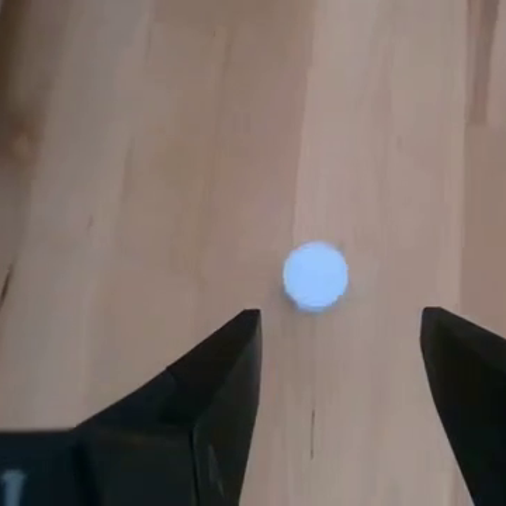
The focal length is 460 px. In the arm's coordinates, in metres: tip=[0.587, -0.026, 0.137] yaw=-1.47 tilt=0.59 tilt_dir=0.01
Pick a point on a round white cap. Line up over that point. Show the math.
Round white cap: at (315, 271)
Spot straight below the gripper: (304, 345)
Offset right in the picture: about 0.001 m
Offset up in the picture: about 0.027 m
Picture right, in the arm's axes = (cos(yaw), sin(yaw)) = (cos(-1.47), sin(-1.47)) = (0.101, -0.995)
Picture up, in the arm's axes = (-sin(yaw), cos(yaw)) = (0.995, 0.101)
Move = offset right * picture right + offset up * picture up = 0.001 * (0.101, -0.995) + 0.027 * (0.995, 0.101) = (0.027, 0.002) m
Goal = tip + move = (0.587, -0.026) + (0.027, 0.002) = (0.614, -0.024) m
Length of the move = sqrt(0.027^2 + 0.002^2) = 0.027 m
Lined up already (within 0.02 m)? 0.027 >= 0.02, so no
